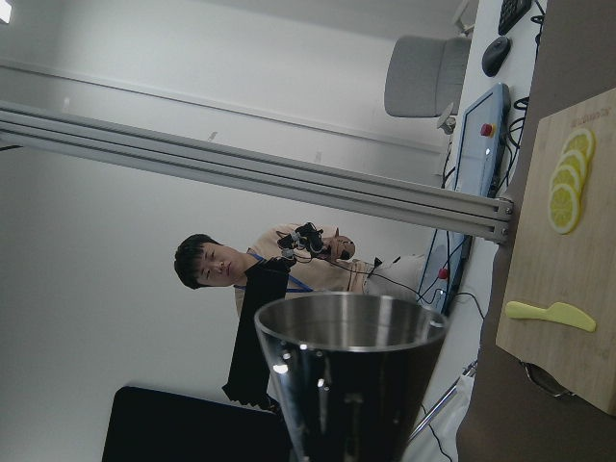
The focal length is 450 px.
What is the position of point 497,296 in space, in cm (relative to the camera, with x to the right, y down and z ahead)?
(28.8, 9.7, 68.4)

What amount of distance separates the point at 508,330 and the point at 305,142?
2.15 metres

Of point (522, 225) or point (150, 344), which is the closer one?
point (522, 225)

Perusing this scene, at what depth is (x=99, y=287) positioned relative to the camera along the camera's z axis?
257.2cm

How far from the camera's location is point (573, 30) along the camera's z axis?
0.61 meters

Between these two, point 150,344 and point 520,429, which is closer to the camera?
point 520,429

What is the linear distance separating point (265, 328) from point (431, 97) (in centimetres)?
218.7

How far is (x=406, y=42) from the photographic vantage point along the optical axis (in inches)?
87.09

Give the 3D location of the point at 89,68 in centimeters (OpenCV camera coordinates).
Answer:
(-127.1, -95.9, 259.9)

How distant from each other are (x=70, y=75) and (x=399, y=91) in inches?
74.06

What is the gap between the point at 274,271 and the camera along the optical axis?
130.9 cm

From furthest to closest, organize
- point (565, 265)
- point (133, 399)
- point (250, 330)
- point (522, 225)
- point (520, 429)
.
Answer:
1. point (133, 399)
2. point (250, 330)
3. point (522, 225)
4. point (520, 429)
5. point (565, 265)

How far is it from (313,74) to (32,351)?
228.9 cm

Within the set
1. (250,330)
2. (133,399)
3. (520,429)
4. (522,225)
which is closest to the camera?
(520,429)

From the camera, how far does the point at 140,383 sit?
256.1 centimetres

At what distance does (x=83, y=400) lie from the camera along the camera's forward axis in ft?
8.40

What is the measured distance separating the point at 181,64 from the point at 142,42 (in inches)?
10.20

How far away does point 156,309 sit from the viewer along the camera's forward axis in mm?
2574

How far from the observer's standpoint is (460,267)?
1104 mm

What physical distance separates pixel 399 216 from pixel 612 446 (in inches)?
14.97

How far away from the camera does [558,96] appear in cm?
62.0

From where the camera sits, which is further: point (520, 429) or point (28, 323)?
point (28, 323)

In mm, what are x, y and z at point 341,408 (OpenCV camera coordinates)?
(12, 66, 169)
